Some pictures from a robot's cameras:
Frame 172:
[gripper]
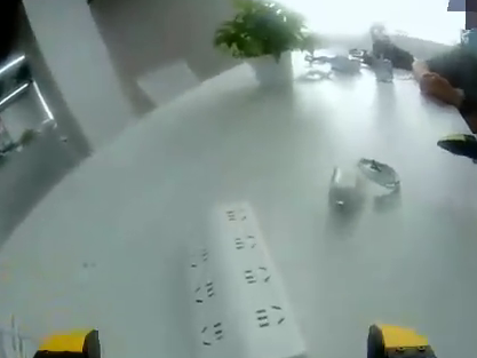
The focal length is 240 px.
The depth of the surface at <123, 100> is 92 inches.
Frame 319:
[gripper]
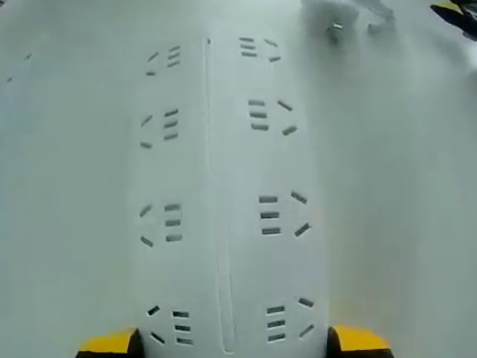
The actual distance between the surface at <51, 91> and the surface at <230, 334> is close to 9 inches.
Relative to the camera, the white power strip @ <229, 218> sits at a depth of 3 inches.
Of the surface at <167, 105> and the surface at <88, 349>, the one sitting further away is the surface at <167, 105>.
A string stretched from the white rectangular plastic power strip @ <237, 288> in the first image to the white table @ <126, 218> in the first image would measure 11 inches.
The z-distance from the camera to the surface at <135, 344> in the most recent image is 3 inches.
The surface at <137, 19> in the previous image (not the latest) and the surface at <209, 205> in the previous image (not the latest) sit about 119 inches from each other.
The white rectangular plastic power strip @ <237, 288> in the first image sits 8 inches from the camera.
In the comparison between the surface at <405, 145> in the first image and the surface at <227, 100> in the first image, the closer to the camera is the surface at <405, 145> in the first image.
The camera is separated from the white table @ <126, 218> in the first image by 15 inches.
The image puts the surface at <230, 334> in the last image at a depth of 3 inches.
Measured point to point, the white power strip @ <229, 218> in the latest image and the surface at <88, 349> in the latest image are 3 inches apart.
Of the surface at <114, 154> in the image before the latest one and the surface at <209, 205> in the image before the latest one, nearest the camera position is the surface at <209, 205> in the image before the latest one.
